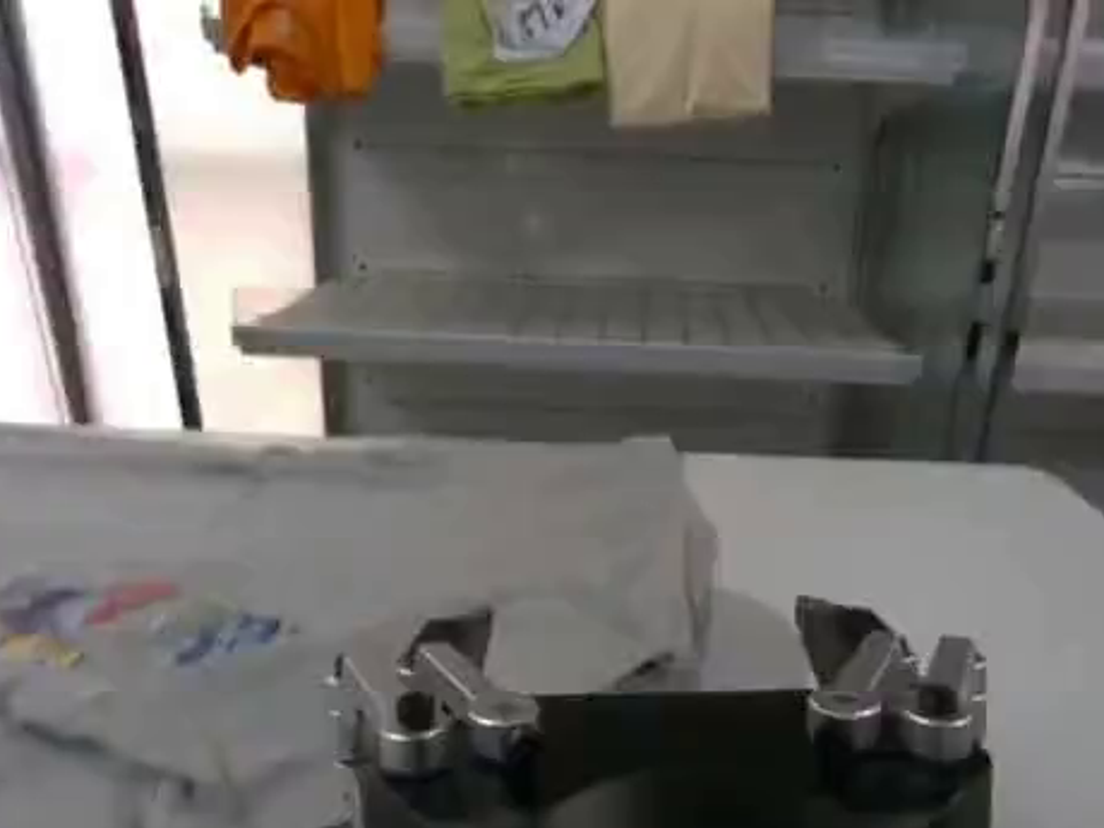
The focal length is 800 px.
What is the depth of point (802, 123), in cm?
128.3
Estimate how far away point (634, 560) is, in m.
0.394
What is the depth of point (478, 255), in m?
1.374
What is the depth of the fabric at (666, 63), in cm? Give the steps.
Real size: about 18.9 cm
Edge pixels: (608, 63), (771, 63)
Apparent size = 771 - 608 = 163 px
Distance = focal length * real size / apparent size = 800 * 18.9 / 163 = 92.8 cm
